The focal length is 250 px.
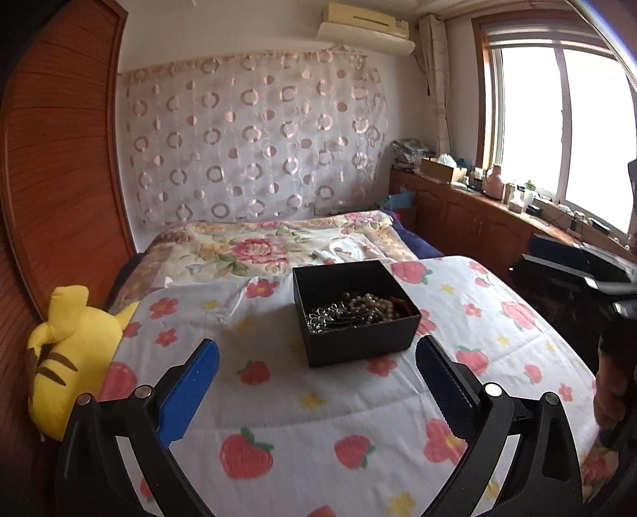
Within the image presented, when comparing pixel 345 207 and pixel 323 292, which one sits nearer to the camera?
pixel 323 292

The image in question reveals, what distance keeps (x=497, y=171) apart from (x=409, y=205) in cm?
80.5

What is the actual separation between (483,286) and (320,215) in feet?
6.33

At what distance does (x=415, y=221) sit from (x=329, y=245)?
45.29 inches

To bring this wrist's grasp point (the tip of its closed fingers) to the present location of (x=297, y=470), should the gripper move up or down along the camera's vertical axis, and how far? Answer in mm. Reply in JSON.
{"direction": "down", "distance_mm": 135}

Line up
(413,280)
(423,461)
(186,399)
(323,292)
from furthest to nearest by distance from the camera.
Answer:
(413,280), (323,292), (423,461), (186,399)

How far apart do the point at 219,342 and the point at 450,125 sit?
2.40m

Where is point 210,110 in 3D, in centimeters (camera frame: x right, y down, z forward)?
(-85.3, -127.6, 150.7)

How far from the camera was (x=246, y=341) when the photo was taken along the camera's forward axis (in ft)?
0.95

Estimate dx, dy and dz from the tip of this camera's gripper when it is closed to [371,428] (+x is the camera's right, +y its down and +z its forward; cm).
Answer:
(5.1, 11.4, 6.1)

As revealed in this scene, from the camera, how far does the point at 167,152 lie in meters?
1.56

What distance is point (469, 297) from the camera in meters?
0.36

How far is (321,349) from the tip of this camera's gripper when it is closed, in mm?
119

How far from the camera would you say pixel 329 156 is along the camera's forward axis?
6.442ft

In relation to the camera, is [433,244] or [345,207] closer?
[433,244]

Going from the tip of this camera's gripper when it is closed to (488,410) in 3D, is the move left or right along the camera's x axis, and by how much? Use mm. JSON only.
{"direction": "right", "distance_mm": 54}

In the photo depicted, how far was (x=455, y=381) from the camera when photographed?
73 mm

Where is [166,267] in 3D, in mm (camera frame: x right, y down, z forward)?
(-627, -11, 875)

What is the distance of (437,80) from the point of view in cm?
146.1

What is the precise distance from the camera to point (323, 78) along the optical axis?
1.59 metres

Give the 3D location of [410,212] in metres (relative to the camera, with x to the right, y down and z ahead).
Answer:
(0.762, -0.479, 1.874)

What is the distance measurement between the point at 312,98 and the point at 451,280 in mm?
1938

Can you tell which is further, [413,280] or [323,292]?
[413,280]

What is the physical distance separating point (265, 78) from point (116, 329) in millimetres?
1990

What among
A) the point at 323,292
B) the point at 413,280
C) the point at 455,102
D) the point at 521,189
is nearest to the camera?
the point at 323,292

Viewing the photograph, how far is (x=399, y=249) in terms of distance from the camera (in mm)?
1145

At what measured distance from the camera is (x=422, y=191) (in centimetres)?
179.3
